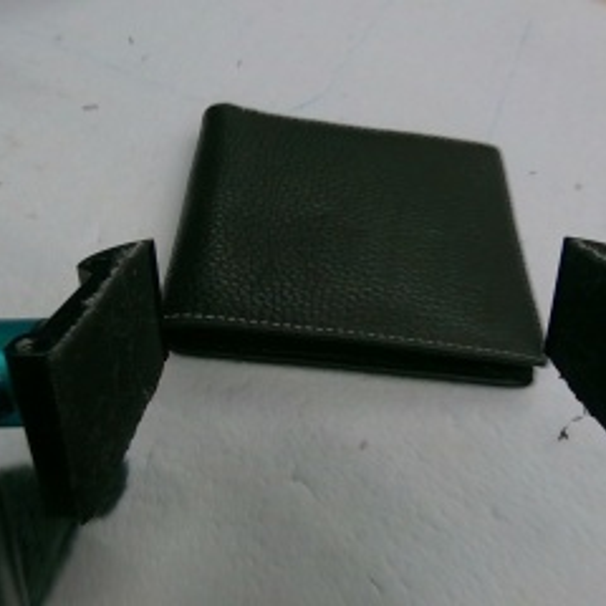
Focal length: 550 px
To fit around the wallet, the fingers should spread 10.9 cm.
